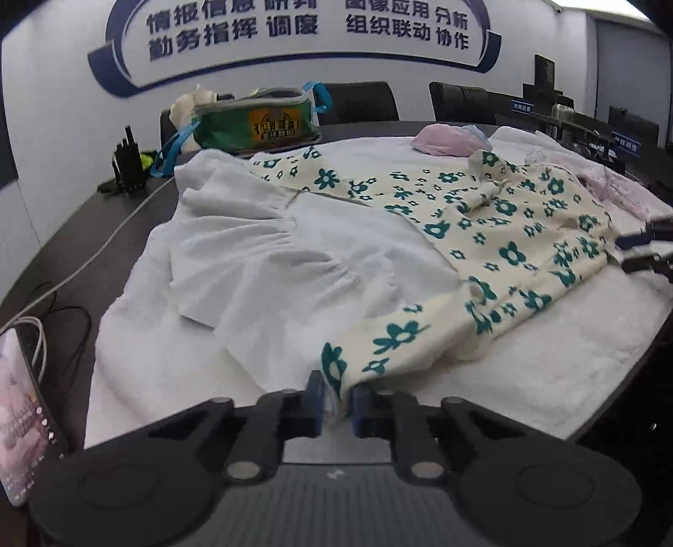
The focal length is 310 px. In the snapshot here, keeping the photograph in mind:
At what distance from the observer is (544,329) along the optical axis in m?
0.195

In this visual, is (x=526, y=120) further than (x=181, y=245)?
Yes

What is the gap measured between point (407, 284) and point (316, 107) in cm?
88.9

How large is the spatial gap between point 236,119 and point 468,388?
75.3 cm

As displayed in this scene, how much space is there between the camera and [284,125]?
26.85 inches

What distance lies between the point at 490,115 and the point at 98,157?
3.115 meters

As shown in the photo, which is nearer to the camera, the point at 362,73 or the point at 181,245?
the point at 181,245

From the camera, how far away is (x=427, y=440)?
0.245 ft

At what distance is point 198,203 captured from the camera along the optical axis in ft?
1.033

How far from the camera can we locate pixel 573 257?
0.246 metres

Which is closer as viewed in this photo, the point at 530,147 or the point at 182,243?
the point at 182,243

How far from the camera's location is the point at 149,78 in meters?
1.734

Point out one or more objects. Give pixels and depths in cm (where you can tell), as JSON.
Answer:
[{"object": "phone", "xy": [21, 421]}, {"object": "flowered garment", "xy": [505, 236], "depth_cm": 26.3}, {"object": "white towel", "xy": [154, 336], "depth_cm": 20.5}, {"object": "dark table", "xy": [84, 236], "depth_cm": 42.7}, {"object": "green bag", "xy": [257, 122], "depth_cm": 65.8}]

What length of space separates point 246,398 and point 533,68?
4.718 m

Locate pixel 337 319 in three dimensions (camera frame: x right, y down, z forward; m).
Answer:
(0.002, 0.010, 0.197)

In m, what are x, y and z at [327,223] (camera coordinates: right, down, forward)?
(-0.008, -0.084, 0.323)

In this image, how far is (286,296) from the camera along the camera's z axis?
0.695ft

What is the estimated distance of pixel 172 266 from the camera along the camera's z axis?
266 millimetres
